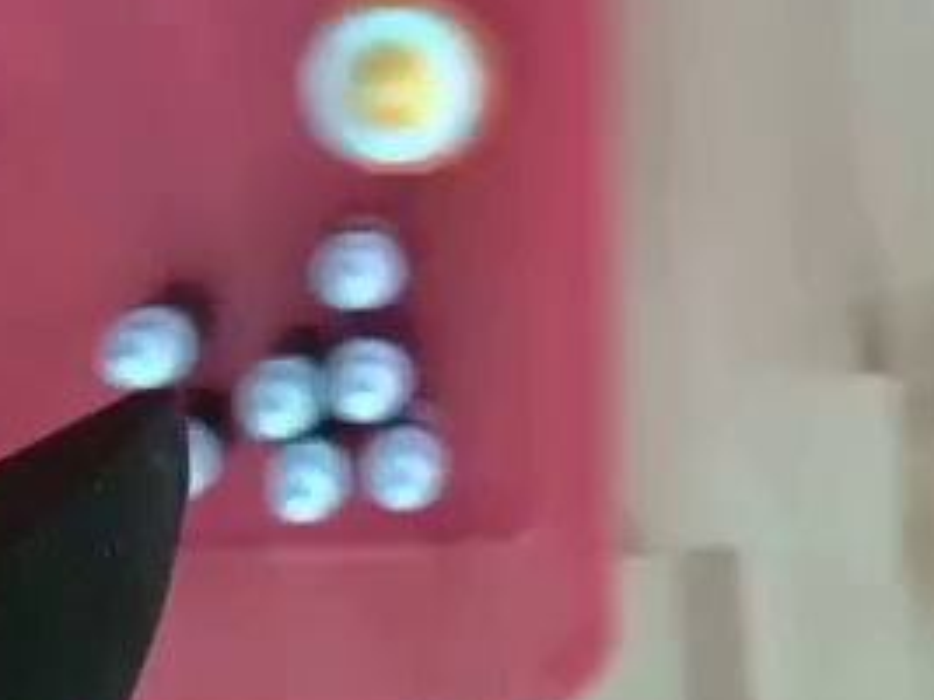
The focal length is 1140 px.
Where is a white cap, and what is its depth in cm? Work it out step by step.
Location: (148, 348)
Endpoints: (99, 348), (197, 348)
Size in the image = 197 - 99 = 98 px
Actual size ≈ 2.2 cm
Distance = focal length · actual size / size in the image = 1140 · 2.2 / 98 = 25.6 cm
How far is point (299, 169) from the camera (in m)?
0.294
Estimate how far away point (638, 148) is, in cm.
29.9
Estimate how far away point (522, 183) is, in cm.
29.7
